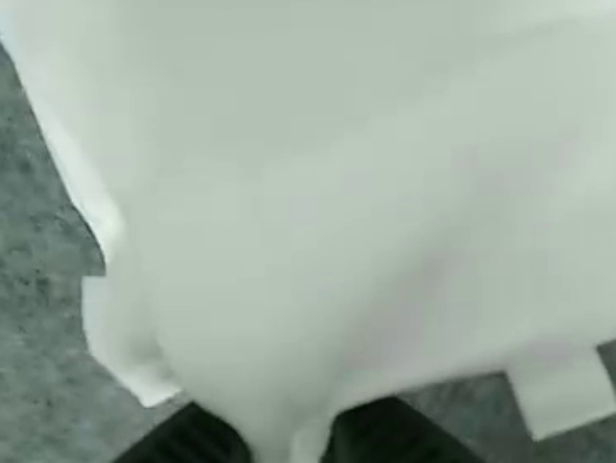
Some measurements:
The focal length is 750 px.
Q1. Could you tell me how far apart the spot at <39, 271> and the spot at <9, 92> really are?
A1. about 1.5 inches

Q2. Could you tell me how far apart the spot at <394, 430> and the spot at <54, 395> really are?
A2. about 4.0 inches

Q3. Could you tell me how far apart the spot at <249, 5> and the spot at <59, 418> really are?
A3. about 4.2 inches

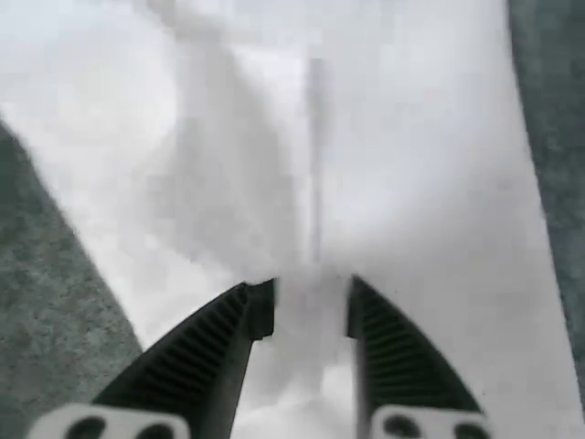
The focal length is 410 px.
Q4. Could you tell me how far apart the spot at <1, 77> and the spot at <505, 198> really are?
A4. about 6.0 inches

Q5. Could you tell me how far apart the spot at <563, 269> and the spot at <26, 157> really are?
A5. about 6.9 inches

Q6. Could you tell me how far apart the spot at <117, 149> and the spot at <64, 251> really are?
A6. about 1.6 inches

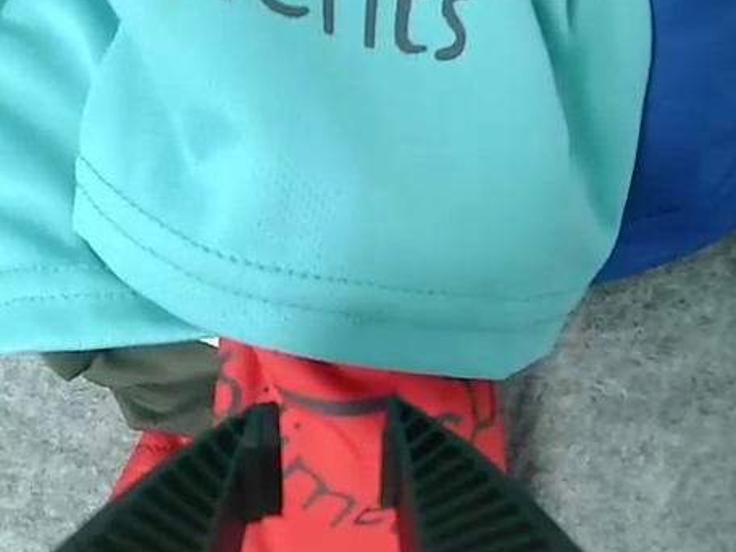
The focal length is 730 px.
Q7. Could you tell me how far apart the spot at <275, 184> and the spot at <296, 117> really are?
A7. about 0.5 inches

Q8. Could you tell me how far apart the spot at <523, 218> and the spot at <352, 126> really are?
A8. about 1.6 inches

Q9. Could you tell me how far apart the spot at <599, 138> and the spot at <267, 58> really are?
A9. about 3.3 inches

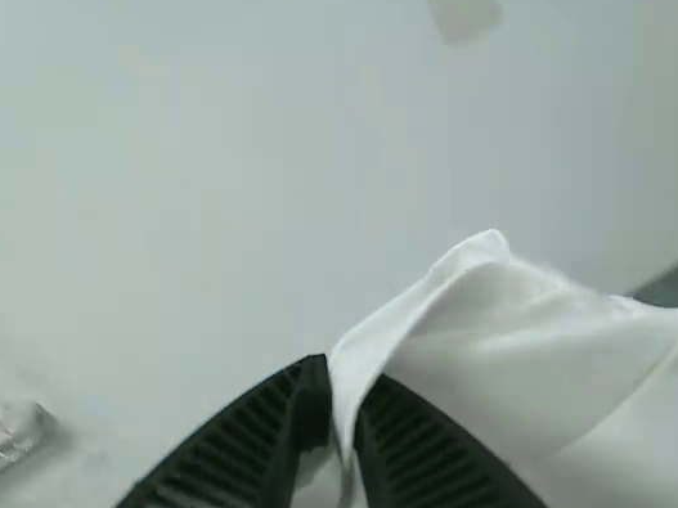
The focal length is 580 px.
Q10. Could you tell me how far apart the spot at <589, 171> and the spot at <200, 16> really are?
A10. about 15.7 inches

Q11. Could you tell me how far apart the spot at <570, 63> and the spot at <530, 67> really are?
A11. about 1.6 inches

Q12. Could you tell me how far apart the spot at <216, 365> and the spot at <66, 391> really are?
A12. about 5.7 inches

